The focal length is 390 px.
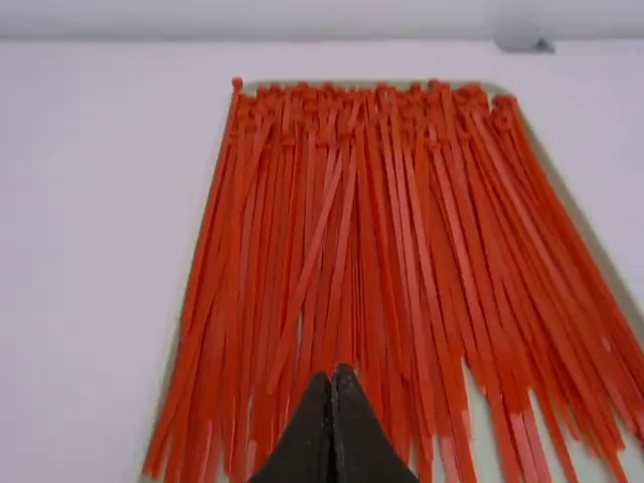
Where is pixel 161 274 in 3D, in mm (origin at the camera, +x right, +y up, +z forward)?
(-106, -18, 245)

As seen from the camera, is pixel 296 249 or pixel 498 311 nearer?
pixel 498 311

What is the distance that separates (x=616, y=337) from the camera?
0.712 ft

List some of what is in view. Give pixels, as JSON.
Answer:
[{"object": "cable ties", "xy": [392, 252]}]

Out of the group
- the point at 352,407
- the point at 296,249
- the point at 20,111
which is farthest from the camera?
the point at 20,111

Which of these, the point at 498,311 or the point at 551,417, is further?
the point at 498,311

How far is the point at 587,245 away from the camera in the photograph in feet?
0.86

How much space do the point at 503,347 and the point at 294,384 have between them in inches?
4.51

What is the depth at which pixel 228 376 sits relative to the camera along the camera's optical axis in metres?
0.20

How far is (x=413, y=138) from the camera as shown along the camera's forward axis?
12.75 inches

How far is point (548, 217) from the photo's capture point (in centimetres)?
27.4

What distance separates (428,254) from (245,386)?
134mm

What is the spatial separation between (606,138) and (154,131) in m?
0.40

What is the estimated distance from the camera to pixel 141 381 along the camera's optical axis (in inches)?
7.97

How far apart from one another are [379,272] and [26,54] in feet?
1.55

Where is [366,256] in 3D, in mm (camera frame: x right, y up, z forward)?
(23, -7, 247)

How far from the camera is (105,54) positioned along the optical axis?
0.43 metres

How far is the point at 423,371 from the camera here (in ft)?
0.66
